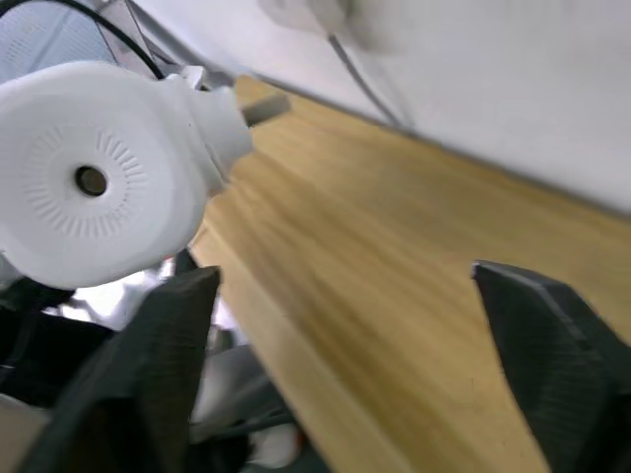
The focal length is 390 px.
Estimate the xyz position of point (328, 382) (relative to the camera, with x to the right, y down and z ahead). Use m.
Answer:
(0.011, 0.136, 0.360)

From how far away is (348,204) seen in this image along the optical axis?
439 mm

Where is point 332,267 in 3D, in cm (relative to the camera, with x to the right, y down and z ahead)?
(1.7, 3.2, 41.3)

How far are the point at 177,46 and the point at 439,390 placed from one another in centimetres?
108.0

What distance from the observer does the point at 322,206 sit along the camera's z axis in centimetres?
46.1

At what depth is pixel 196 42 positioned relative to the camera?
0.85 metres

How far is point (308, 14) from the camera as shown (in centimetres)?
27.3

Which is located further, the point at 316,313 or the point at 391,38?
the point at 316,313

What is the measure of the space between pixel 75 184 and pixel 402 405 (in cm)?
28.9

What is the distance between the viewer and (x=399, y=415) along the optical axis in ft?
1.02

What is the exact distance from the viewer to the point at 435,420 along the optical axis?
29.5cm

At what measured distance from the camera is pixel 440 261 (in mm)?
347

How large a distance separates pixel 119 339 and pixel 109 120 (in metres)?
0.07

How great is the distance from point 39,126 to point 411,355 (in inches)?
11.87

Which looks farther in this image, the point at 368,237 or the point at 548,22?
the point at 368,237

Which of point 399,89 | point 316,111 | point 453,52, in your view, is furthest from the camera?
point 316,111

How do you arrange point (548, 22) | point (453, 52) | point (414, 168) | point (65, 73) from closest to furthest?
point (65, 73), point (548, 22), point (453, 52), point (414, 168)

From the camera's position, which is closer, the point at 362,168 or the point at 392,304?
the point at 392,304

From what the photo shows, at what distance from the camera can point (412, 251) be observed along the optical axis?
0.37m

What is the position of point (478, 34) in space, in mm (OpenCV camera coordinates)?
(92, -115, 215)

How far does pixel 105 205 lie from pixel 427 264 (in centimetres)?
29.1

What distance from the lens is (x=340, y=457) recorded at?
0.33m

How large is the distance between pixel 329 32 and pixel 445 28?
88mm
